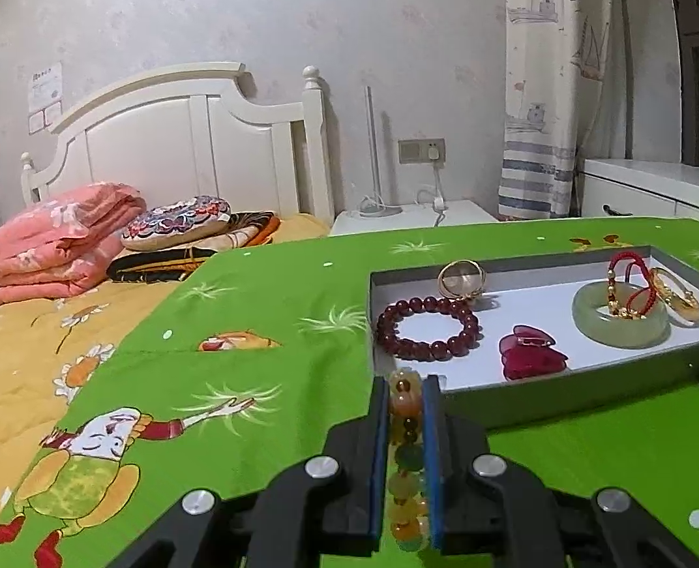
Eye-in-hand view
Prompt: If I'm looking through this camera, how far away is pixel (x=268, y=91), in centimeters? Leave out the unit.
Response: 138.8

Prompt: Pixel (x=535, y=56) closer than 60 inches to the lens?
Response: Yes.

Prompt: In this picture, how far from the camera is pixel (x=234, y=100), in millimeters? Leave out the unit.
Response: 1370

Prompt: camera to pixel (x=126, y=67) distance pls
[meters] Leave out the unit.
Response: 1.350

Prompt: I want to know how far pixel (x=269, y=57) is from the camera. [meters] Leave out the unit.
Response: 1.337

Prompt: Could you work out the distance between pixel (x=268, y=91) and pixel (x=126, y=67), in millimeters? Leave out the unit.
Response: 688

